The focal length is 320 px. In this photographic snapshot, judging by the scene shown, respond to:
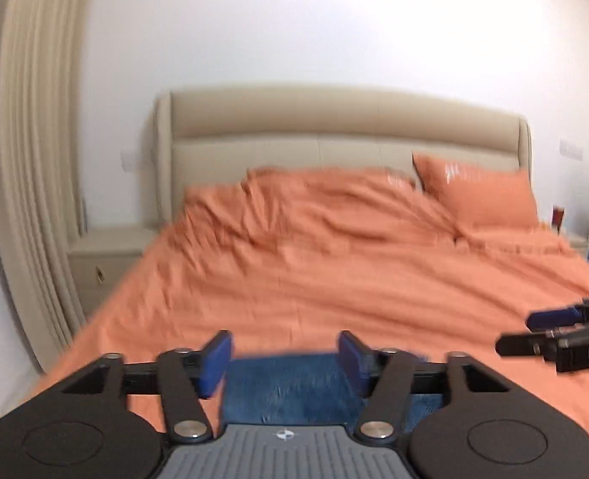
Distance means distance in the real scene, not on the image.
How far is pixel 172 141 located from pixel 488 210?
1.412 m

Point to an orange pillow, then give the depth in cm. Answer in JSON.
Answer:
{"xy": [483, 189], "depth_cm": 119.5}

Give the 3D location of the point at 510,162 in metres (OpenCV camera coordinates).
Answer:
(1.178, -0.439, 1.400)

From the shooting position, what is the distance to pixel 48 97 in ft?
3.018

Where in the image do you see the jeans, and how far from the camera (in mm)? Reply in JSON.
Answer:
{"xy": [287, 390], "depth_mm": 410}

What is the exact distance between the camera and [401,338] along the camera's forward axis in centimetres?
55.4

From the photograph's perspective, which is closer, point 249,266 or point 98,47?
point 249,266

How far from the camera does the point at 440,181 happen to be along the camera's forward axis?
1248 millimetres

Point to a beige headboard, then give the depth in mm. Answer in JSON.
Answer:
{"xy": [343, 134], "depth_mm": 1344}

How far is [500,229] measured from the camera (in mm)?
1127

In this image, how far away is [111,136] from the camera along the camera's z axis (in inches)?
53.34

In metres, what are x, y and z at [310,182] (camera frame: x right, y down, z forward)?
(0.059, -0.205, 1.122)

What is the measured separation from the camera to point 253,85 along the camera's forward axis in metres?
1.275

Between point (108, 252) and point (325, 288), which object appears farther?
point (108, 252)

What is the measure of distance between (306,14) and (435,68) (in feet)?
2.257

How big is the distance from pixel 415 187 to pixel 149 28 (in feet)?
4.914

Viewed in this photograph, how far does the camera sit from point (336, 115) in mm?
1314

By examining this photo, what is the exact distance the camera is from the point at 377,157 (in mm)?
1340

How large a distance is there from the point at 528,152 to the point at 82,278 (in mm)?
2364

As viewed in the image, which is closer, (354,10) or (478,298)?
(478,298)

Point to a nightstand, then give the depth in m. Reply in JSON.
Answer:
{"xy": [109, 258], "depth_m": 1.169}
